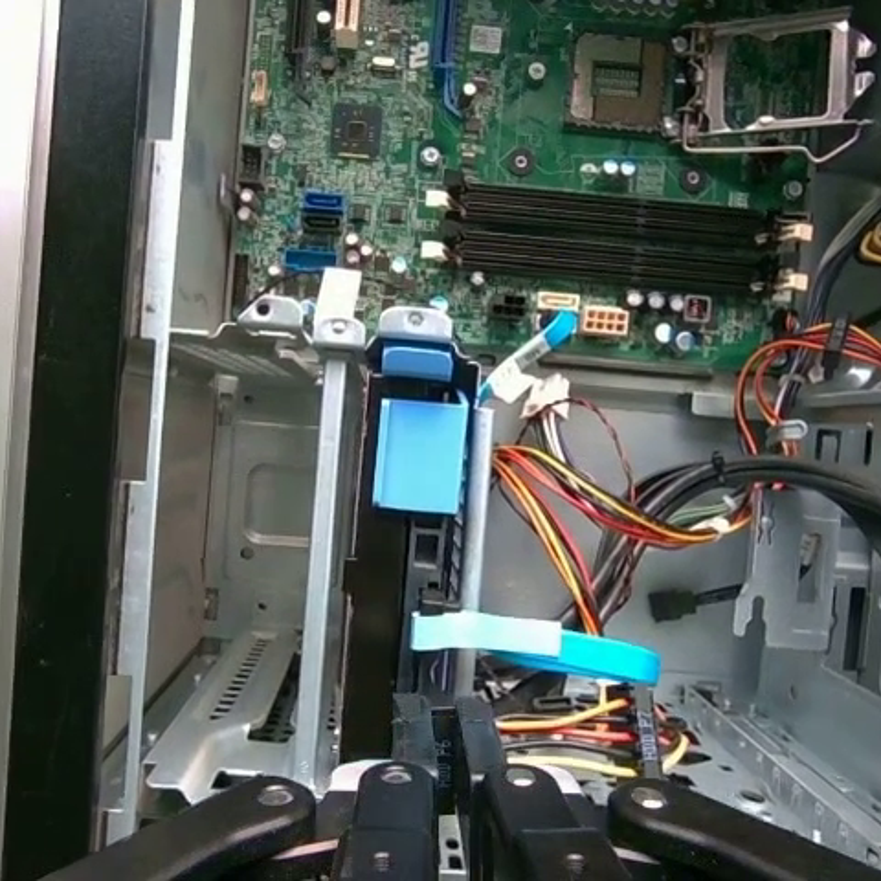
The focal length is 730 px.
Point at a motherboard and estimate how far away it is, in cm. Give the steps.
Pixel: (492, 156)
Opposite edges: (237, 186), (806, 186)
Apparent size = 806 - 237 = 569 px
Physical size ~ 24.2 cm
Distance from the camera = focal length * physical size / apparent size = 730 * 24.2 / 569 = 31.0 cm
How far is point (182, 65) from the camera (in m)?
0.160
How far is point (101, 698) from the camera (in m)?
0.158
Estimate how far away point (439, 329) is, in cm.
16.9
